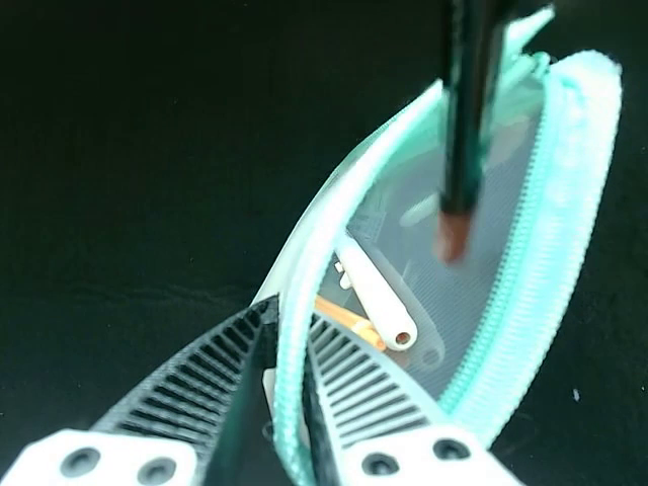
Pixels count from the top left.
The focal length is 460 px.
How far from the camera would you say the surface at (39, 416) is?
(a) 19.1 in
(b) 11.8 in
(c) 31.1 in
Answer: b
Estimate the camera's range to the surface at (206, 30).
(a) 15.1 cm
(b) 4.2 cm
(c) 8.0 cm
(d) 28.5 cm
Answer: d
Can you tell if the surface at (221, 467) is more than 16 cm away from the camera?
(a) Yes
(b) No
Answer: b
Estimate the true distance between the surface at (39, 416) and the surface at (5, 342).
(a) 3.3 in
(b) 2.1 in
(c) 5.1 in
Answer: b
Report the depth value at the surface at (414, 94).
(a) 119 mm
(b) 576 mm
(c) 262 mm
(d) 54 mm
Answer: c
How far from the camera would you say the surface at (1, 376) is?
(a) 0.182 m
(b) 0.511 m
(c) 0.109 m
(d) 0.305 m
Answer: d
